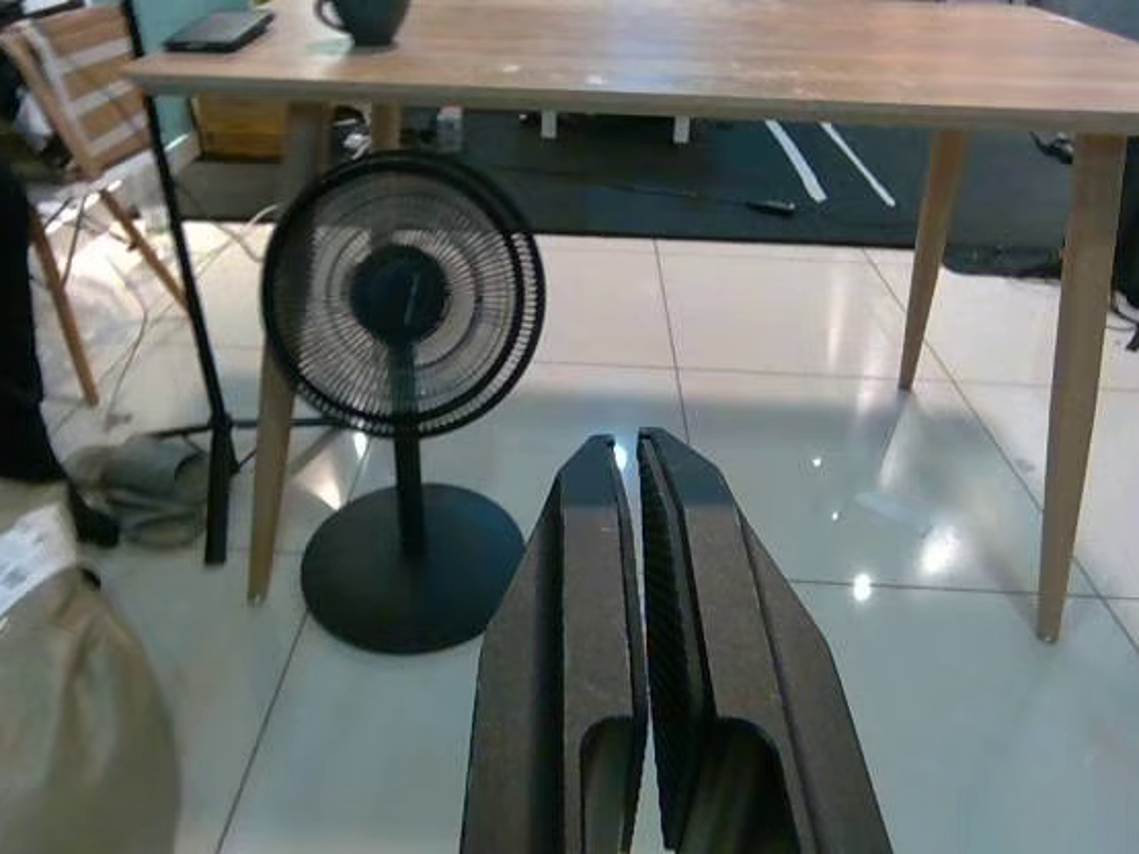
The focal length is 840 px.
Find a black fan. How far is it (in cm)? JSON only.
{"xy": [401, 274], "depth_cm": 88.1}
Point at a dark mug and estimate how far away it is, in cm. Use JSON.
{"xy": [368, 3], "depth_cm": 82.0}
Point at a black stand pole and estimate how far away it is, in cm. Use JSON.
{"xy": [222, 464], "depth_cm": 121.2}
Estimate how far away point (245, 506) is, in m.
1.234
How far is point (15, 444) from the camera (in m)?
1.100
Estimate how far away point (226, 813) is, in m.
0.843
